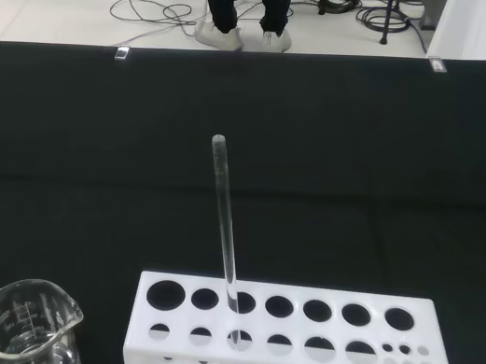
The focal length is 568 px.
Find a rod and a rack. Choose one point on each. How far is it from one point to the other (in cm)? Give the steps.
Rod: pixel (223, 216), depth ~ 37.4 cm
Rack: pixel (289, 328), depth ~ 42.0 cm
Offset across the image ~ 10.1 cm
Depth offset = 42.0 - 37.4 = 4.6 cm
Distance = sqrt(offset across the image**2 + depth offset**2) = sqrt(10.1**2 + 4.6**2) = 11.1 cm
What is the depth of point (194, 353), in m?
0.403
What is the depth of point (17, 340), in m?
0.464
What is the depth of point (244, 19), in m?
2.627
